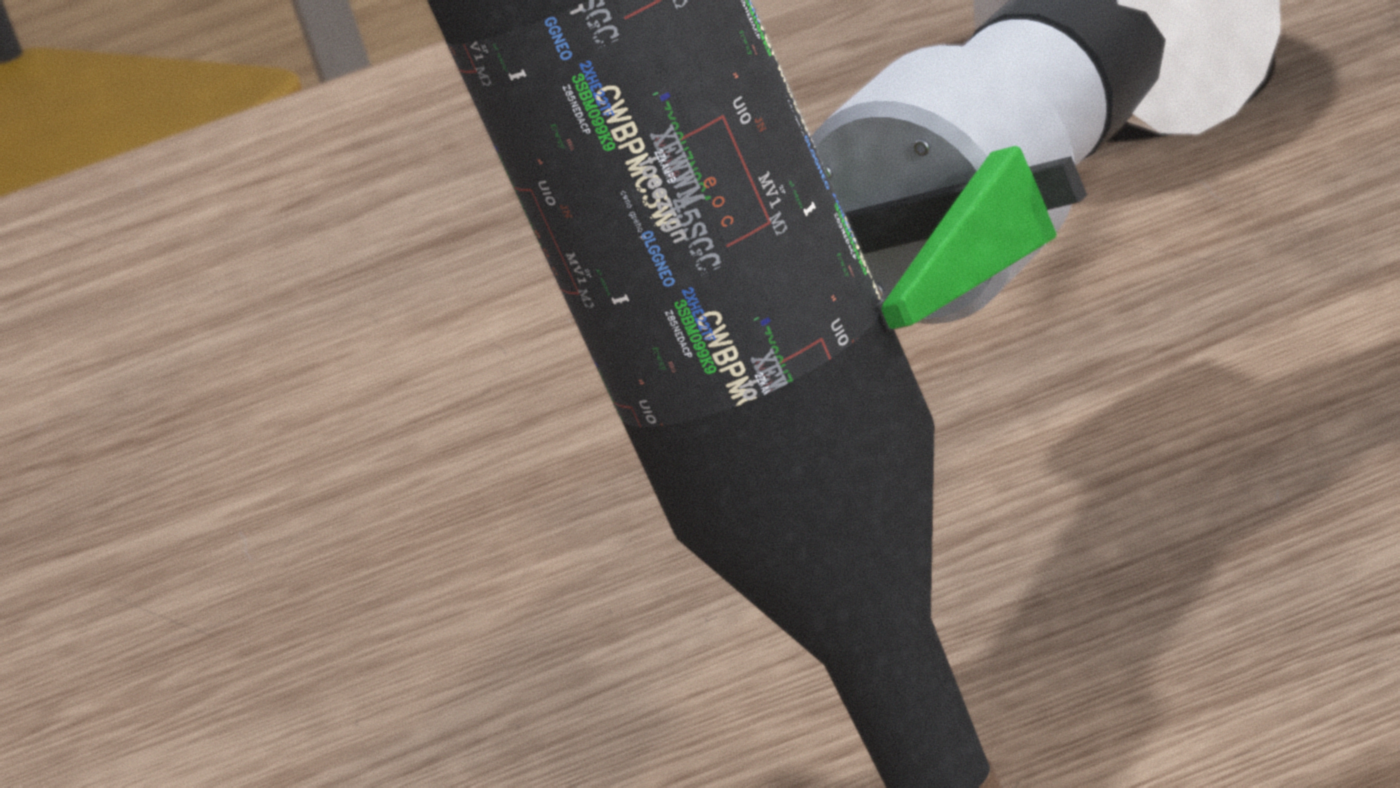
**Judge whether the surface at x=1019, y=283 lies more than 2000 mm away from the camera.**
no

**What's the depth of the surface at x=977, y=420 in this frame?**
It's roughly 1172 mm from the lens.

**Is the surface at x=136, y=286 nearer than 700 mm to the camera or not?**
no

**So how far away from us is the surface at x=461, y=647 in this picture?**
1133 mm or so.

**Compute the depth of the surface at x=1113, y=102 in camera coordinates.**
1039 mm from the camera.

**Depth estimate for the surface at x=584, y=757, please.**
Estimated at 1056 mm.

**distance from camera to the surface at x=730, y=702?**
The depth is 1061 mm.

